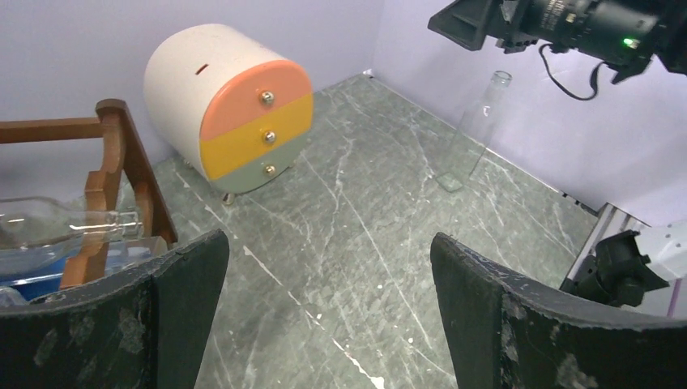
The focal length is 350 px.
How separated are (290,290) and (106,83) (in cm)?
43.9

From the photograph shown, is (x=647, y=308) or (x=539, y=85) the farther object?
(x=539, y=85)

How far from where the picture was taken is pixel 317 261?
1.947 feet

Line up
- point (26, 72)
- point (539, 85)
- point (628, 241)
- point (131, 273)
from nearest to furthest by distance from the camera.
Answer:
point (131, 273), point (26, 72), point (628, 241), point (539, 85)

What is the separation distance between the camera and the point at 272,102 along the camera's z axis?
1.812 feet

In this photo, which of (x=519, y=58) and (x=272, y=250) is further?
(x=519, y=58)

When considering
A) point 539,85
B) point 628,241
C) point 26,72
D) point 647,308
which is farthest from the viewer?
point 539,85

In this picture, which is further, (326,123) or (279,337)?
(326,123)

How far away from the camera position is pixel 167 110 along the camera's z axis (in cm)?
53.1

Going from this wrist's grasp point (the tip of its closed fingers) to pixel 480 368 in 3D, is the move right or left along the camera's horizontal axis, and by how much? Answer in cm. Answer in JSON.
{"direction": "right", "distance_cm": 4.4}

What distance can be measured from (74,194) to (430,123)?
779 millimetres

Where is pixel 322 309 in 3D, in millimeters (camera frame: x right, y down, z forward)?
(-32, 173, 539)

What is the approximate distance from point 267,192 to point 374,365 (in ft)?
1.192

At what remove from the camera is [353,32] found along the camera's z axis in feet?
2.957

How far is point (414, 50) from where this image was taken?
925 millimetres

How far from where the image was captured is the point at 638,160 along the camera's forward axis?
0.695 meters

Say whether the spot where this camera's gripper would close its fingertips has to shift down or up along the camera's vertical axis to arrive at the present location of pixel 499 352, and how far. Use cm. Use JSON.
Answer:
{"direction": "down", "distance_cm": 2.1}

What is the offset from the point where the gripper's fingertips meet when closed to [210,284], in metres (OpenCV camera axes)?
(-0.043, 0.015, -0.021)

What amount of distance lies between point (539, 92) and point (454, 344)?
805 millimetres

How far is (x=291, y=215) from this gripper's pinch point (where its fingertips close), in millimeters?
507

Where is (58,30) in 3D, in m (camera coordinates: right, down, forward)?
(-0.386, -0.226, 0.470)

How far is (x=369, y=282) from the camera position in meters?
0.579

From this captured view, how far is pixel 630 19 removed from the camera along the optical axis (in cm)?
30.1

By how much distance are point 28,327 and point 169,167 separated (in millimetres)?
705

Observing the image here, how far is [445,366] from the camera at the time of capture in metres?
0.505

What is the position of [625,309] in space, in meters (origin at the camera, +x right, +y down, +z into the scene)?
(0.438, 0.174, 0.536)

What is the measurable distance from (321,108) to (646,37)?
2.193ft
